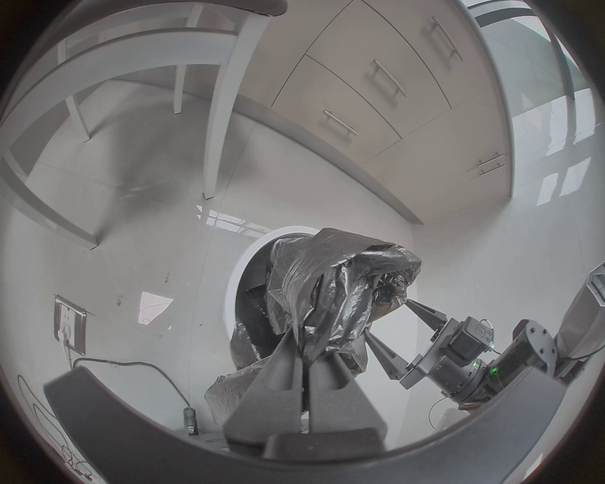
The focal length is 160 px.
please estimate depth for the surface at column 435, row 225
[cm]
Approx. 96.9cm

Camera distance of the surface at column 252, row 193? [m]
Approx. 0.486m

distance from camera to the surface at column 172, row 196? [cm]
Approx. 35.1cm

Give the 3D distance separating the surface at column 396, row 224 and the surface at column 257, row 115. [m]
Approx. 1.016m

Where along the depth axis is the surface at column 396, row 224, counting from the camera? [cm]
Approx. 100.0cm

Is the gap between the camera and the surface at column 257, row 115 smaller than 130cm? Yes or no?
Yes

